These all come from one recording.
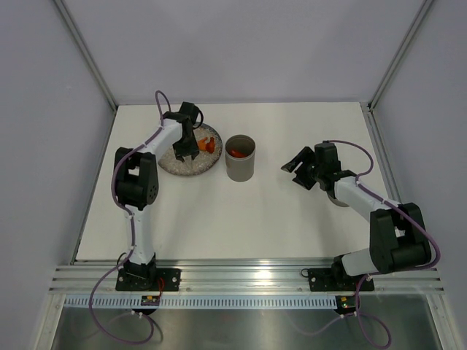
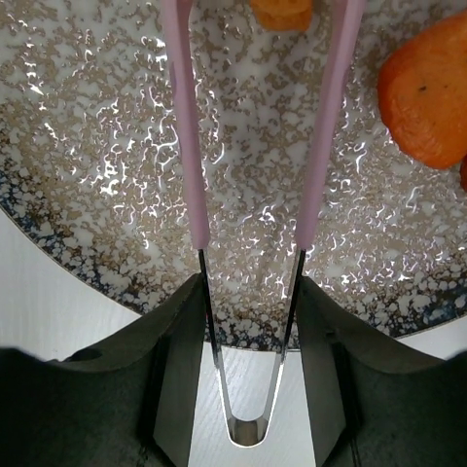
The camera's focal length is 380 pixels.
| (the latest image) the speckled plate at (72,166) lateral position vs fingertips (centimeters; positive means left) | 8.0 |
